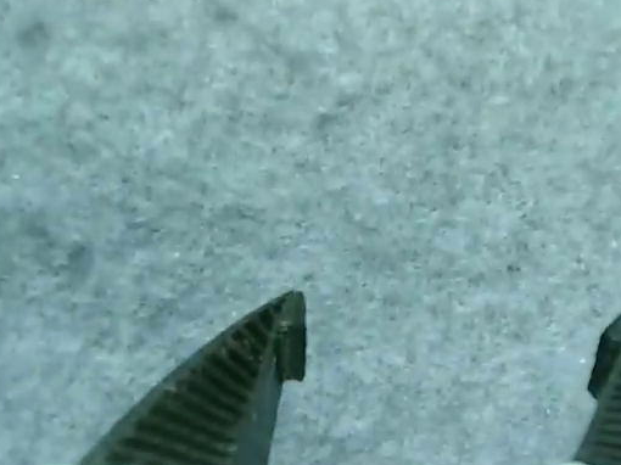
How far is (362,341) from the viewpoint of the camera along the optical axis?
0.492 feet

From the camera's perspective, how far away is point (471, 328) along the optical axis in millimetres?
152

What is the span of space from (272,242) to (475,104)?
6.9cm

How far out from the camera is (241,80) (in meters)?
0.15

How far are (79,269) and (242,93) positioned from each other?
0.06 m

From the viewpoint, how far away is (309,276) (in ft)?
0.49

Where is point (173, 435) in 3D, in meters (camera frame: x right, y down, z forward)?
(-0.021, 0.031, 0.088)

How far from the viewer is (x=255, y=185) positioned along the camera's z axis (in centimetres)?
14.8

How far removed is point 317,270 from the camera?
14.9 cm

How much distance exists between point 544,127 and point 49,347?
0.477 feet

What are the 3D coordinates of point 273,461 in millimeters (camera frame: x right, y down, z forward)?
(-10, 60, 148)

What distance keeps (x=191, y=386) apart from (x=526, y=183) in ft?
0.35

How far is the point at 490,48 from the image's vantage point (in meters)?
0.15

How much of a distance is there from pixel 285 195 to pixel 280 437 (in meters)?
0.06

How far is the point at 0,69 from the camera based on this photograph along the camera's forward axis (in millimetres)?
143

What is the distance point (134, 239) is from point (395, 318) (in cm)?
7.2

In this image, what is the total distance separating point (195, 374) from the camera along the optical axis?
10.0cm

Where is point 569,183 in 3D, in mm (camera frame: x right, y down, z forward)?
(75, -14, 154)
